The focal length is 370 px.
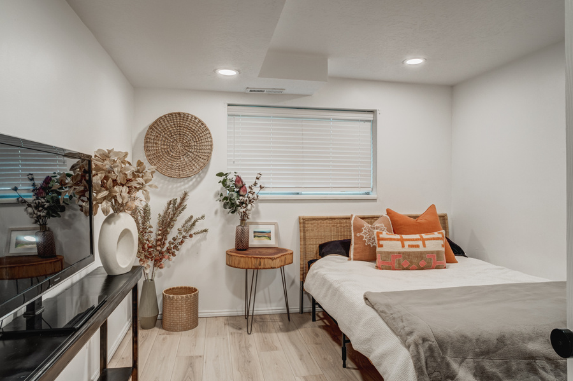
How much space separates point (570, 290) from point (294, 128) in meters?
3.33

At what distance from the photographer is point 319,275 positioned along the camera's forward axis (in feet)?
10.3

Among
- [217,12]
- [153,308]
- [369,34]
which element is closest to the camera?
[217,12]

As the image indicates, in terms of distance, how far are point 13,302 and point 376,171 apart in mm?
3416

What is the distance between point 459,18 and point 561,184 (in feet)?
5.00

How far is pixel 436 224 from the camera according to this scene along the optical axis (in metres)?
3.60

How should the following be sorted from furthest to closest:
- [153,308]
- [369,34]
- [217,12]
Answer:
1. [153,308]
2. [369,34]
3. [217,12]

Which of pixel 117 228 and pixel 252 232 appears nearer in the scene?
pixel 117 228

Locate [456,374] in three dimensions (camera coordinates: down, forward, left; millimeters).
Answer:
(803, 1635, -742)

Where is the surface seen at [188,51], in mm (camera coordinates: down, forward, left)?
(-979, 2626, 683)

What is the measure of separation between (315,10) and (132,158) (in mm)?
2203

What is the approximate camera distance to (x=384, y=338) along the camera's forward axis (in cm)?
194

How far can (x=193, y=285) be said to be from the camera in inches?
146

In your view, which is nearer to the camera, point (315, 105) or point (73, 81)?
point (73, 81)

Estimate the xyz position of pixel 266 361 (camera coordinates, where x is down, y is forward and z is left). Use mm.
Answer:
(1250, 2741, 148)

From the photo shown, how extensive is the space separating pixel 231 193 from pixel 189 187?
426mm

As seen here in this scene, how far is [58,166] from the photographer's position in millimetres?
1574

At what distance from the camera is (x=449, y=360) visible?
1.65m

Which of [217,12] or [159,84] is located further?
[159,84]

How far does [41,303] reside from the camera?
1.61 m

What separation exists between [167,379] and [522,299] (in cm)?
228

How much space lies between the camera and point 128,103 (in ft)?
11.2

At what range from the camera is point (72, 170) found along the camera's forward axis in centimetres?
175
